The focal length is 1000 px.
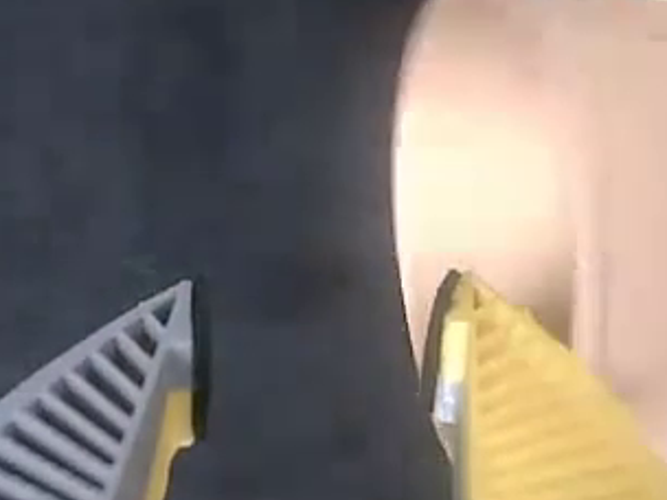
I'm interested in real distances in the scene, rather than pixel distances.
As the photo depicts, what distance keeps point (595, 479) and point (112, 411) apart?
4.9cm

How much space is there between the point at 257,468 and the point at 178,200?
2.38 inches

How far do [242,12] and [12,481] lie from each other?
0.094 metres

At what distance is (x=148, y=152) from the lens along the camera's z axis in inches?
6.88

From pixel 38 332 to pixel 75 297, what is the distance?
0.43 inches

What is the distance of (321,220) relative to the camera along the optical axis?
0.181m

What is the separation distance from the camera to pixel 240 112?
0.172m

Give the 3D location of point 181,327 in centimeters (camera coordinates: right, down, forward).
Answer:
(-1.8, 0.9, 12.0)

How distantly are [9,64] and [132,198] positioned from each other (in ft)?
0.103

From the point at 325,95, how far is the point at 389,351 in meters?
0.053

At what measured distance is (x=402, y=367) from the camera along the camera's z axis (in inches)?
7.70

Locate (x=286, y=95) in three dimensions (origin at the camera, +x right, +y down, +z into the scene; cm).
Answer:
(-0.8, -2.7, 17.1)

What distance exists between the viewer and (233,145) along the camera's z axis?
17.5 cm

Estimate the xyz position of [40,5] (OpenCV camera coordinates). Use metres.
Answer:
(-0.049, -0.041, 0.163)

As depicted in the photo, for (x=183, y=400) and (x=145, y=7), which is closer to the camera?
(x=183, y=400)

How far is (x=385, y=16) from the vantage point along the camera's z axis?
6.51 inches

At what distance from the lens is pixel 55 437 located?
100 mm

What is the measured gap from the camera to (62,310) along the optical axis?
18.8 cm

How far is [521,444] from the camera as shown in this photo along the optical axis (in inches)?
4.03
